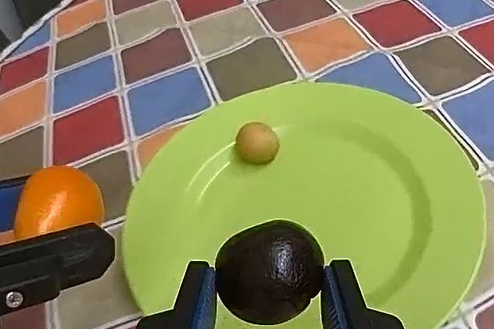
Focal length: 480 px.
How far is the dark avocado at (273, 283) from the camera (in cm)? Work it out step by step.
Physical span ≈ 2.7 cm
Endpoints: (254, 226), (286, 322)
Span in pixels = √((286 - 254)² + (322 - 226)²) = 101 px
Distance from the camera = focal length × physical span / span in pixels = 480 × 2.7 / 101 = 12.8 cm
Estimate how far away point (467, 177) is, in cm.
28.1
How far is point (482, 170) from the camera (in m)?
0.308
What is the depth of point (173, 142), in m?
0.342
